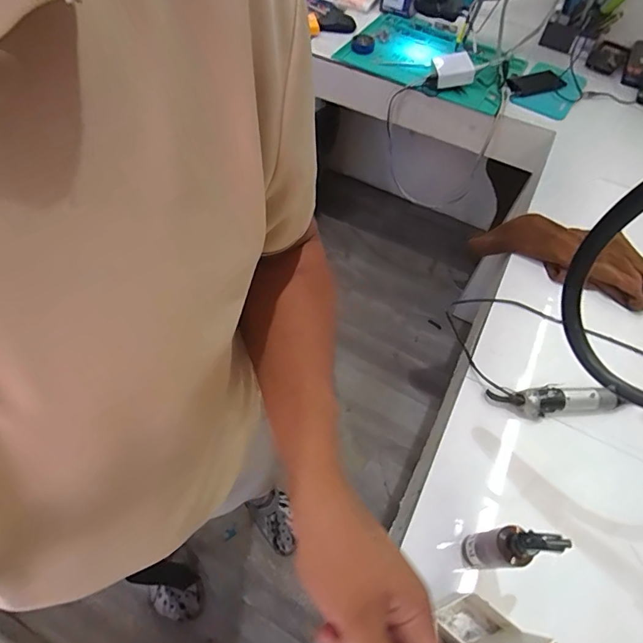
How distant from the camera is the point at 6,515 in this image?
215 mm

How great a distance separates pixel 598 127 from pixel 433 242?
0.773m

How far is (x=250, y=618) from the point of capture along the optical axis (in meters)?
1.114

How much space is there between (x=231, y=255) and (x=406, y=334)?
1.407 meters

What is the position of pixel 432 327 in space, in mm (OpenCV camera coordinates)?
(403, 23, 1557)

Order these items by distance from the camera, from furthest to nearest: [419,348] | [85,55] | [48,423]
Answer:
1. [419,348]
2. [48,423]
3. [85,55]

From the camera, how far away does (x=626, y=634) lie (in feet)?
1.613

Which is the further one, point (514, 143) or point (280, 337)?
point (514, 143)

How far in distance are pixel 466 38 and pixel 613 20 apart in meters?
0.343

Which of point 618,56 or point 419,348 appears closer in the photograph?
point 618,56

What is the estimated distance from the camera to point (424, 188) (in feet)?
3.923

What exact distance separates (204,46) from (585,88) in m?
1.184

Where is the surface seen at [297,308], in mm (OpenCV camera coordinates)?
(-20, -11, 362)

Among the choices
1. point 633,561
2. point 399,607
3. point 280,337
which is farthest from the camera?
point 633,561

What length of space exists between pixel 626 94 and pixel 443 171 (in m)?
0.446

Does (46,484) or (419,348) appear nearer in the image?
(46,484)

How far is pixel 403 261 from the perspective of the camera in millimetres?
1766

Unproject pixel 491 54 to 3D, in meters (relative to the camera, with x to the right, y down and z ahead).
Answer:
(0.410, -0.646, 1.033)

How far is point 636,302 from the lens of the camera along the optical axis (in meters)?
0.711

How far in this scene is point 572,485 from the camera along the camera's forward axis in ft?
1.881

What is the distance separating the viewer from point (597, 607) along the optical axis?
1.658 feet

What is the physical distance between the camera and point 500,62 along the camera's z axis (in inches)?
40.08

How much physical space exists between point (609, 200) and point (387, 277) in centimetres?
91.7
